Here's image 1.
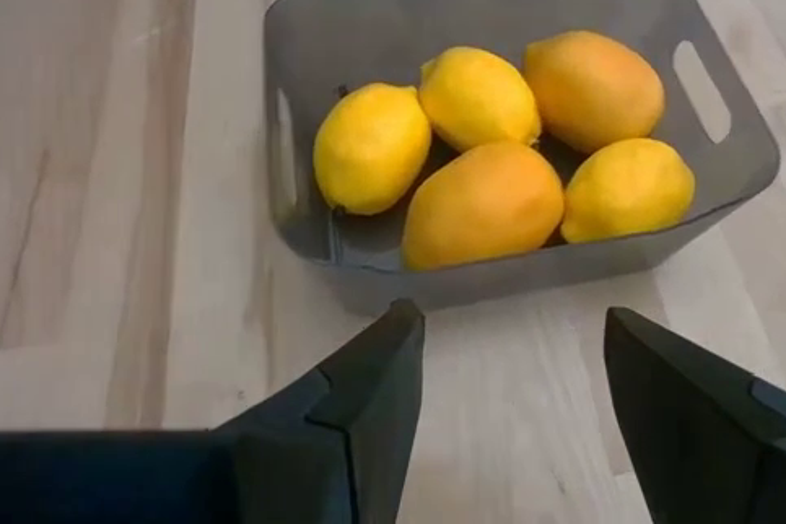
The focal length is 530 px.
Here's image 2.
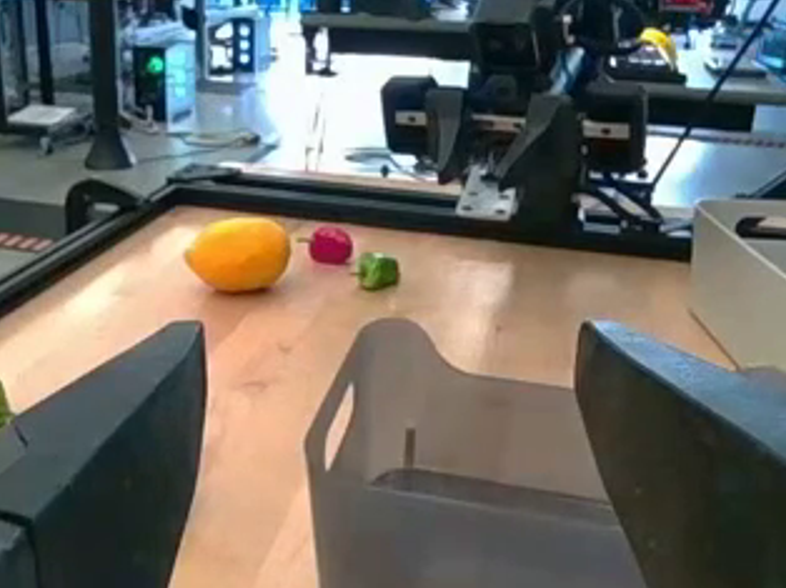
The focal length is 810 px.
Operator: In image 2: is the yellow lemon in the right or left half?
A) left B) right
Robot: A) left
